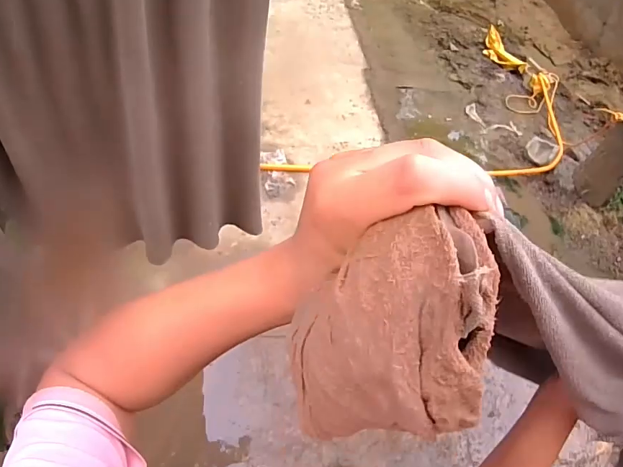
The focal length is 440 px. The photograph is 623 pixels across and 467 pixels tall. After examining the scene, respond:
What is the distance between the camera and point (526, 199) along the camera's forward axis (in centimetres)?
226.5

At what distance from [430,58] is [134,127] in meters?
2.859

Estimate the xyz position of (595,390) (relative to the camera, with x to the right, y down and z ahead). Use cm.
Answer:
(17.9, 10.3, 22.8)

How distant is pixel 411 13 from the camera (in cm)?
337.0

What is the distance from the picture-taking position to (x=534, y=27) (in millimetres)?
3636

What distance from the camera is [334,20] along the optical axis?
119.20 inches

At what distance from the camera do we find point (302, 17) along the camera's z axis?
9.948ft

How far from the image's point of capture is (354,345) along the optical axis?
6.72 inches

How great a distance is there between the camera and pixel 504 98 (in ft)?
8.802

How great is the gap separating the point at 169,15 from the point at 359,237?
0.393 m

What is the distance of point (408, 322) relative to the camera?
0.525ft

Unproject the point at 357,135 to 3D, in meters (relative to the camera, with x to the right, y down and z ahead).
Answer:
(0.242, -0.521, 2.312)

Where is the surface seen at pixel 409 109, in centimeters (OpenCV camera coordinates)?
(60.3, -77.3, 262.8)

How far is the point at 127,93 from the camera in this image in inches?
19.20
